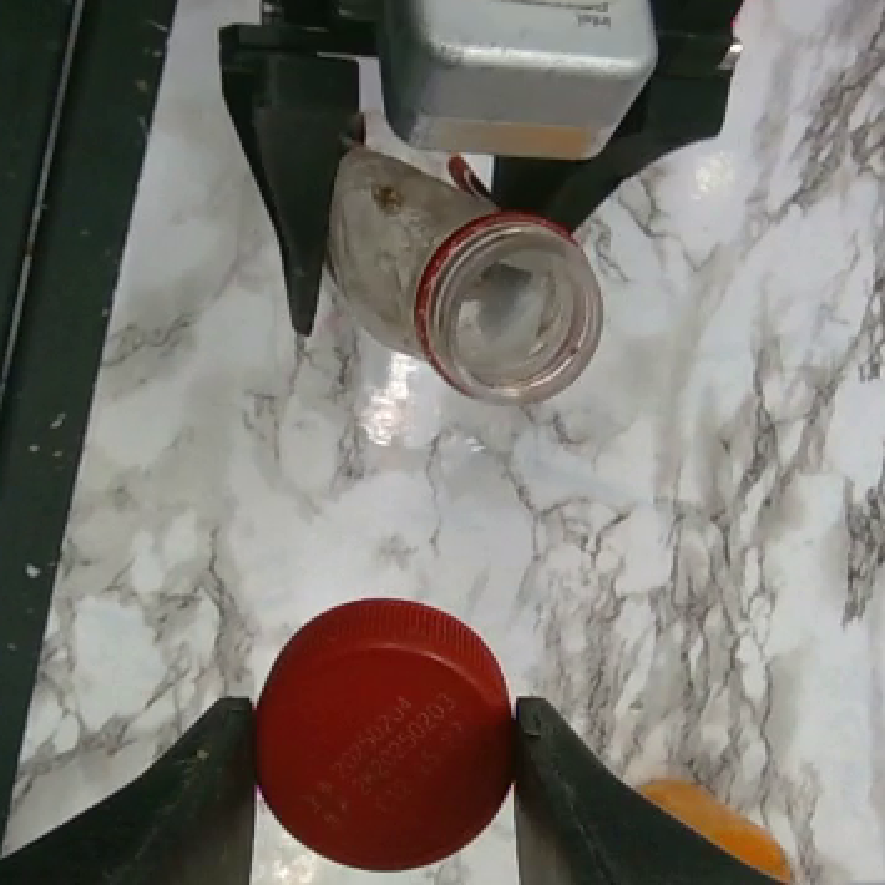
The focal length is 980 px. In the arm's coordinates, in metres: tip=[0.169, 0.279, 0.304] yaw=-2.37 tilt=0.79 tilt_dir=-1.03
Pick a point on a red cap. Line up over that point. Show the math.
Red cap: at (385, 729)
Where the gripper would land: (388, 720)
Gap right in the image ~ -0.003 m
Gap up in the image ~ 0.001 m
Image right, in the arm's axes = (cos(yaw), sin(yaw)) = (cos(-2.37), sin(-2.37)) = (-0.717, -0.697)
Image up, in the arm's axes = (-sin(yaw), cos(yaw)) = (0.697, -0.717)
Move = gap right * image right + gap up * image up = -0.003 * (-0.717, -0.697) + 0.001 * (0.697, -0.717) = (0.003, 0.001) m
Goal = tip + move = (0.169, 0.279) + (0.003, 0.001) = (0.172, 0.280) m
Length of the move = sqrt(0.003**2 + 0.001**2) = 0.003 m
Already lined up (within 0.02 m)? 0.003 < 0.02, so yes
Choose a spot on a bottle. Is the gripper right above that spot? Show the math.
Bottle: at (479, 287)
Where the gripper would land: (388, 720)
Gap right in the image ~ 0.031 m
Gap up in the image ~ 0.075 m
Image right, in the arm's axes = (cos(yaw), sin(yaw)) = (cos(-2.37), sin(-2.37)) = (-0.717, -0.697)
Image up, in the arm's axes = (-sin(yaw), cos(yaw)) = (0.697, -0.717)
Move = gap right * image right + gap up * image up = 0.031 * (-0.717, -0.697) + 0.075 * (0.697, -0.717) = (0.030, -0.075) m
Goal = tip + move = (0.169, 0.279) + (0.030, -0.075) = (0.199, 0.204) m
Length of the move = sqrt(0.030**2 + (-0.075)**2) = 0.081 m
Lined up (within 0.02 m)? 0.081 >= 0.02, so no
